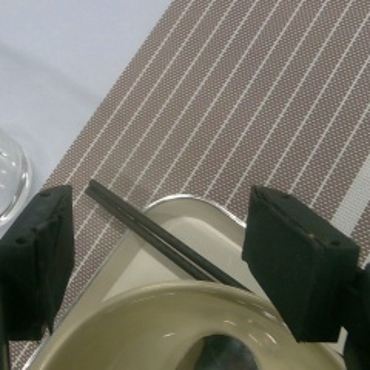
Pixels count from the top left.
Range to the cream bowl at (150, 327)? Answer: approximately 14.7 centimetres
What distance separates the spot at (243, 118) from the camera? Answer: approximately 20.9 centimetres
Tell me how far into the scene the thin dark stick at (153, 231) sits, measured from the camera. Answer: approximately 17.3 centimetres
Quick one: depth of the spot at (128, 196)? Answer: approximately 19.8 centimetres
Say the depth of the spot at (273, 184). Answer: approximately 19.9 centimetres
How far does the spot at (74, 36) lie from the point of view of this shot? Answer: approximately 22.8 centimetres
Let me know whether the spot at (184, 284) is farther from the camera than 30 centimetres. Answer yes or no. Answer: no
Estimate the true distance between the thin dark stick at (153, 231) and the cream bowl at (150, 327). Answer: approximately 4.7 centimetres
